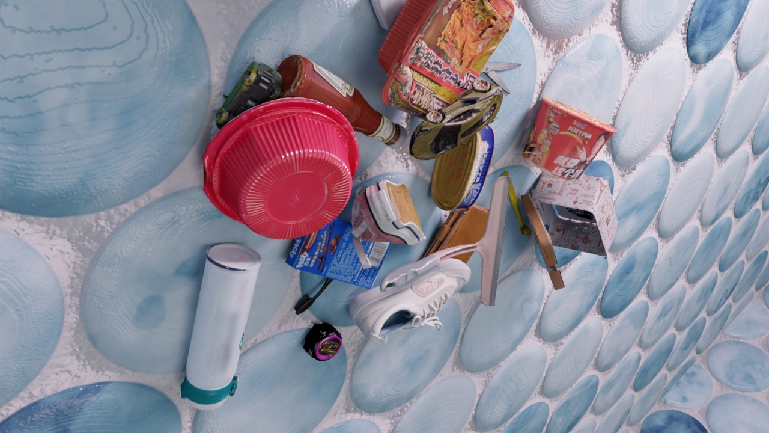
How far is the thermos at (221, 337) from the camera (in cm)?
71.3
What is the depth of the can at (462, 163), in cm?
86.2
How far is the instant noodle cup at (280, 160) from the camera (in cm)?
64.7
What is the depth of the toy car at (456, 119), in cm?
74.2
